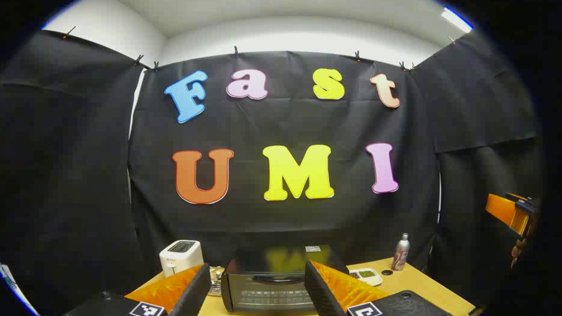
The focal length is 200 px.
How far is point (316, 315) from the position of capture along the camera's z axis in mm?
375

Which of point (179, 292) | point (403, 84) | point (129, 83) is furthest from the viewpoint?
point (403, 84)

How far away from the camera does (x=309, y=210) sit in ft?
2.89

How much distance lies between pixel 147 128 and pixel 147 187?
377 mm

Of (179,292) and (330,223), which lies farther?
(330,223)

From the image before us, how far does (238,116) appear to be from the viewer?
38.36 inches

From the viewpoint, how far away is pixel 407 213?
0.86 m

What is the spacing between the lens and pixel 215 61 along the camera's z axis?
3.414ft

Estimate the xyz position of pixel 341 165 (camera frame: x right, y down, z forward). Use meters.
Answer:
(0.305, 0.034, 0.932)

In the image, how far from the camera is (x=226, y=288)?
1.241ft

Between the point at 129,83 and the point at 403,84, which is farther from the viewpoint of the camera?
the point at 403,84

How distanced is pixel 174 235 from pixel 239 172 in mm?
504

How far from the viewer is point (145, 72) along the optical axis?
943mm

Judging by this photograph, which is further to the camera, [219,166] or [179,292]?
[219,166]

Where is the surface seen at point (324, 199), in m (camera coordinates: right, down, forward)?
(0.215, 0.221, 0.890)

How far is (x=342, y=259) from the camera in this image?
31.81 inches

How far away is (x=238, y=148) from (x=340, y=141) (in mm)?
520

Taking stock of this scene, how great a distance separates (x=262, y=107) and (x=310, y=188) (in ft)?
1.77

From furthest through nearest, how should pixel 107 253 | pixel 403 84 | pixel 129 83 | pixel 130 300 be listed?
1. pixel 403 84
2. pixel 129 83
3. pixel 107 253
4. pixel 130 300

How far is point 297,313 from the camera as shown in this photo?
0.39m

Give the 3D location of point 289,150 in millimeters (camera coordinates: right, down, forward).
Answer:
(45, -41, 952)

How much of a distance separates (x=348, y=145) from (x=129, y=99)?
1.24 m

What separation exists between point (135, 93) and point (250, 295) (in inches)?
50.56
